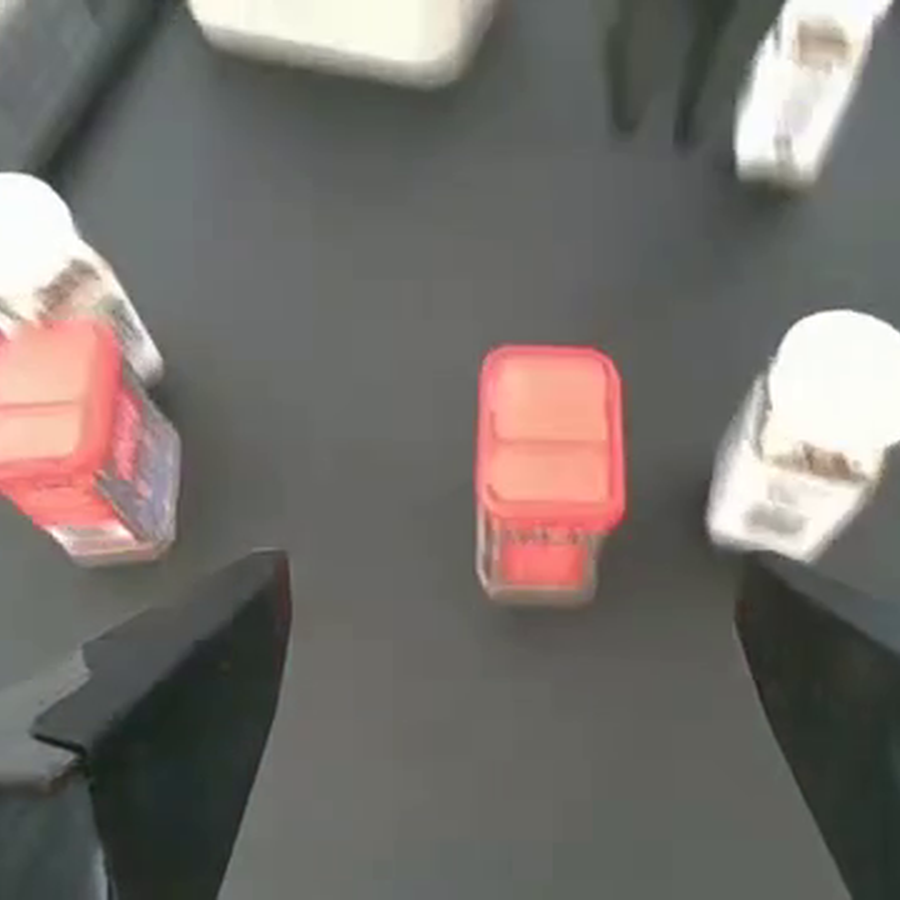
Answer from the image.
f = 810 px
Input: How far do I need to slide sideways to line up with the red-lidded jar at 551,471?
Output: right 2.6 cm
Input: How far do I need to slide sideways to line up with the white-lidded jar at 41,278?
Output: left 16.0 cm
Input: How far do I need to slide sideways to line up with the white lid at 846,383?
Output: right 11.8 cm
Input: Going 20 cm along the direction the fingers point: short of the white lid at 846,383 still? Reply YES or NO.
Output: NO
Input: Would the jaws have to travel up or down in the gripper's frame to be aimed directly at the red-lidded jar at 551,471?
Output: down
